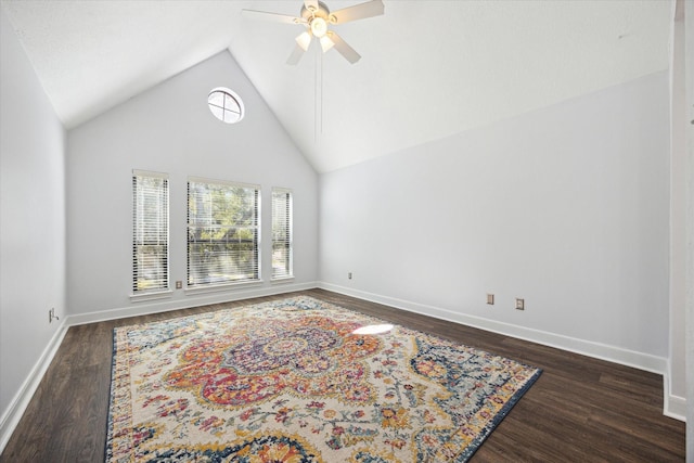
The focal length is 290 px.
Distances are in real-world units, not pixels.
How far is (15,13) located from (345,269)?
15.5ft

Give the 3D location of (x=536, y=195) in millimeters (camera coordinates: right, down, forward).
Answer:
(2033, -384, 3113)

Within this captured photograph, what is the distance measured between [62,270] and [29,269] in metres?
1.47

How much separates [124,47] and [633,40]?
436 centimetres

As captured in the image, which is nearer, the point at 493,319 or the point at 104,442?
the point at 104,442

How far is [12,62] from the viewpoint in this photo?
1.87 m

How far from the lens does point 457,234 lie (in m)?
3.79

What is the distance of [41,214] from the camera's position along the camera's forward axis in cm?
252

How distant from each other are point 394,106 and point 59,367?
4.46m

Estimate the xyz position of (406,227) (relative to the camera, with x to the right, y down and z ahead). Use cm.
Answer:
(91, -7, 445)

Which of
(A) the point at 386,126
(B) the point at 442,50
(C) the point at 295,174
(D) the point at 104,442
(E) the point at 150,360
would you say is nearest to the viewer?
(D) the point at 104,442

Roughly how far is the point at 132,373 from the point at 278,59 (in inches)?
171

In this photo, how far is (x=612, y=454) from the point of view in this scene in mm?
1497

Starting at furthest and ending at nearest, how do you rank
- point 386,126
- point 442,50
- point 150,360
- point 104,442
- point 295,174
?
1. point 295,174
2. point 386,126
3. point 442,50
4. point 150,360
5. point 104,442

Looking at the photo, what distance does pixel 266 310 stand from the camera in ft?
13.9

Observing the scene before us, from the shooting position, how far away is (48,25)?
1912mm

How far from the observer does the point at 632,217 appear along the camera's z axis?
100 inches

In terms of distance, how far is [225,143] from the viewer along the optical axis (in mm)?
4863

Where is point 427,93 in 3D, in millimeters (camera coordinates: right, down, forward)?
(988, -1685, 3545)

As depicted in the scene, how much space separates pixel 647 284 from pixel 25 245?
492 cm

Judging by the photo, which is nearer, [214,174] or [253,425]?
[253,425]

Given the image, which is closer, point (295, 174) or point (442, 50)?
point (442, 50)

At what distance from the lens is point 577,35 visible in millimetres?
2492
